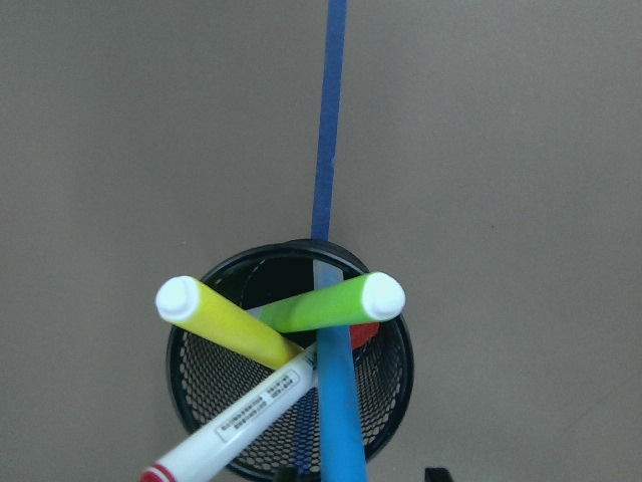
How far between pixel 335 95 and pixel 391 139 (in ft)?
0.13

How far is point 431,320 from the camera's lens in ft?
0.85

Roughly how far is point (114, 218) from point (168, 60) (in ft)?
0.30

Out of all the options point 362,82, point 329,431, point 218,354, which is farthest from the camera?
point 362,82

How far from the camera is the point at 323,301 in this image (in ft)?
0.54

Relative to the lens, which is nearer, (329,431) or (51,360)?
(329,431)

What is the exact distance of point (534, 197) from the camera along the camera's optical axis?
0.25m

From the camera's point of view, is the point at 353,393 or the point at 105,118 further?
the point at 105,118

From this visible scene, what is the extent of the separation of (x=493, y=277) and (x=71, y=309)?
0.24m

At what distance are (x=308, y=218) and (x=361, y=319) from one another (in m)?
0.12

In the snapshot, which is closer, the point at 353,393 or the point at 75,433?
the point at 353,393

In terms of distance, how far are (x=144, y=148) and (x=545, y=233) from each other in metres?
0.23

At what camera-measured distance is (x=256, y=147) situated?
0.26 m

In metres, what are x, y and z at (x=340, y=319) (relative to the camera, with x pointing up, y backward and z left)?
(-0.027, -0.156, -0.007)

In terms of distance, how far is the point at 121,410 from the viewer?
26.8cm

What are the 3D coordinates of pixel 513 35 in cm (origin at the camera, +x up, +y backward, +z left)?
(10.9, -24.8, -10.3)

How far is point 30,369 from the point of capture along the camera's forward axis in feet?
0.88

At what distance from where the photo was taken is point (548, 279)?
0.837 ft

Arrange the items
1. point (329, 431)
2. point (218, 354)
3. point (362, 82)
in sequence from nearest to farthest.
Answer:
point (329, 431)
point (218, 354)
point (362, 82)

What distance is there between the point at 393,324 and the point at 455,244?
10.9cm

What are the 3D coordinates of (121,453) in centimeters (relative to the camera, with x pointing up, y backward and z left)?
(-12.5, -27.0, 11.6)

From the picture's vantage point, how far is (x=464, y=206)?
254mm

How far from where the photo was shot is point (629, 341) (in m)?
0.26
